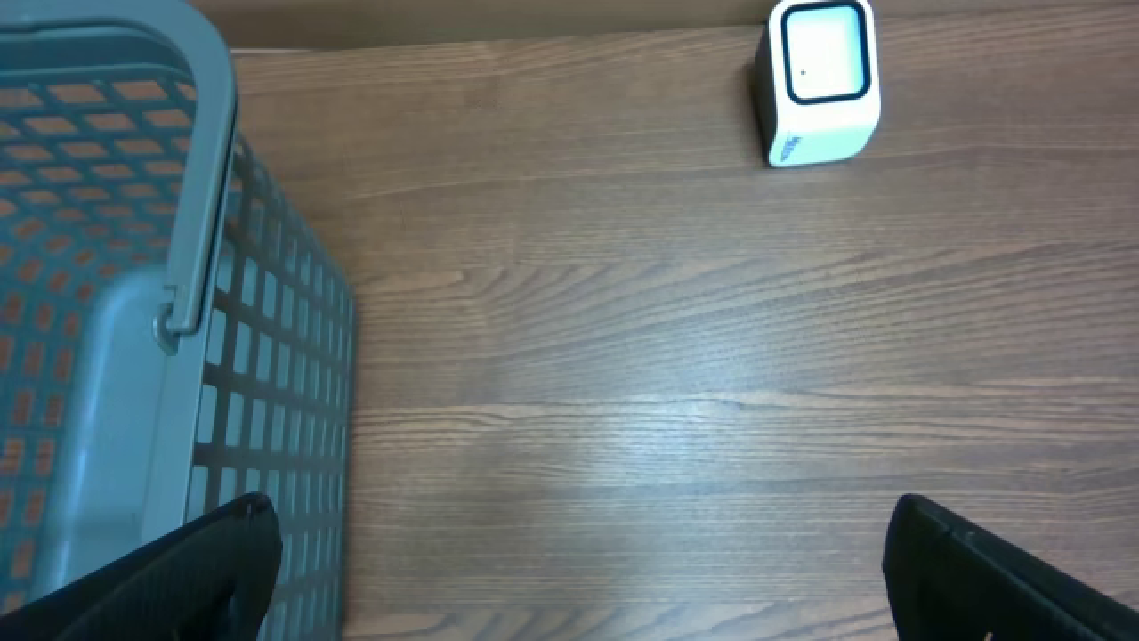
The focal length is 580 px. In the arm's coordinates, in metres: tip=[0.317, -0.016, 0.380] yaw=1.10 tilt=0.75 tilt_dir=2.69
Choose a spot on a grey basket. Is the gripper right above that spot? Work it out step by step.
Grey basket: at (180, 317)
Spot straight below the gripper: (578, 502)
Gap right in the image ≈ -0.157 m
Gap up in the image ≈ 0.070 m
Image right, in the arm's axes = (cos(yaw), sin(yaw)) = (cos(1.10), sin(1.10)) = (0.454, 0.891)
Image up, in the arm's axes = (-sin(yaw), cos(yaw)) = (-0.891, 0.454)
Move = gap right × image right + gap up × image up = -0.157 × (0.454, 0.891) + 0.070 × (-0.891, 0.454) = (-0.134, -0.108) m
Goal = tip + move = (0.317, -0.016) + (-0.134, -0.108) = (0.183, -0.124) m
Distance to move = √((-0.134)² + (-0.108)²) = 0.172 m
Lined up (within 0.02 m)? 0.172 ≥ 0.02, so no
